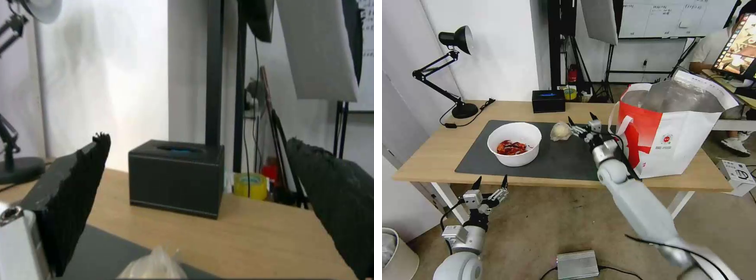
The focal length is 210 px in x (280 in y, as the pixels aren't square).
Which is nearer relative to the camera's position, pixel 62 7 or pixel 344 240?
pixel 344 240

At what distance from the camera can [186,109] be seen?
714mm

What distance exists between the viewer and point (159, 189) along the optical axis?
44.7cm

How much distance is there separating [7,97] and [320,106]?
2.71 meters

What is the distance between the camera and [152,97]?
23.99 inches

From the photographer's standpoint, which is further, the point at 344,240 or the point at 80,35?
the point at 80,35

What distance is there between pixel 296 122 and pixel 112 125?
240.9 centimetres

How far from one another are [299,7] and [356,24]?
0.33m

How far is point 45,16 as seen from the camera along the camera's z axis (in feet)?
1.78

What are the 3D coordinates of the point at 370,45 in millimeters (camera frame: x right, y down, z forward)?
(1685, -652, 1974)

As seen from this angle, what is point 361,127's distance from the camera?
2.26m

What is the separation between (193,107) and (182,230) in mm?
429

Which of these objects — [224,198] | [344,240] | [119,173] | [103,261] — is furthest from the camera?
[119,173]

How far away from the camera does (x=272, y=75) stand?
8.421 ft

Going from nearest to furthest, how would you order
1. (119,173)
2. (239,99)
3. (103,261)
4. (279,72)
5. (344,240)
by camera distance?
(344,240) → (103,261) → (119,173) → (239,99) → (279,72)

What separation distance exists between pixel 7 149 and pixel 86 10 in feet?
1.31

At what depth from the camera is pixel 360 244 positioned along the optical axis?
80mm

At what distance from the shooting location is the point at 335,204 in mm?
91

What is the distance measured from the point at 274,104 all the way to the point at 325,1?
1.47 meters

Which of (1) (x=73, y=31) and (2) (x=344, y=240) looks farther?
(1) (x=73, y=31)

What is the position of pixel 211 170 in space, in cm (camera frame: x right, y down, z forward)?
(4.8, 4.4, 41.4)

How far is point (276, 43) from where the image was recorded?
248.8 centimetres

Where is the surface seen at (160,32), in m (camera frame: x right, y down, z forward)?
(-0.072, -0.219, 0.573)
